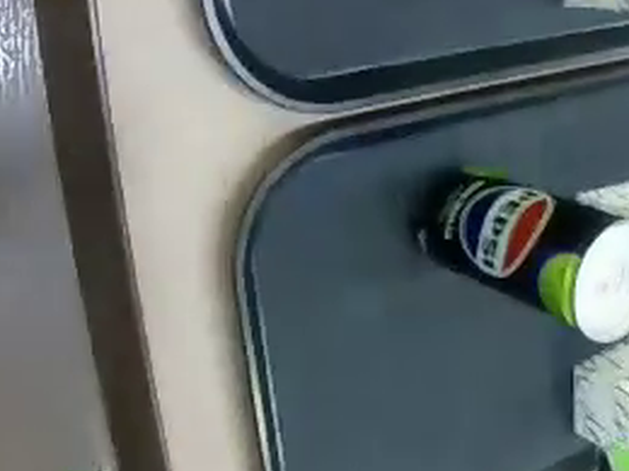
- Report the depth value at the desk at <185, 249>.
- 37.7 centimeters.
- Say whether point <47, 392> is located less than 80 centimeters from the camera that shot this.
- Yes.
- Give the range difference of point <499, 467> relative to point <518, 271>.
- 15.4 centimeters.
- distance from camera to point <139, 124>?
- 35.2 centimeters.
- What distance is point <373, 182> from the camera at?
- 41.3 centimeters.
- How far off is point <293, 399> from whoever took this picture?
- 42.4 centimeters.
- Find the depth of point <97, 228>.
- 34.1 centimeters.
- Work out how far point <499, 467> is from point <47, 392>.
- 28.9 centimeters.
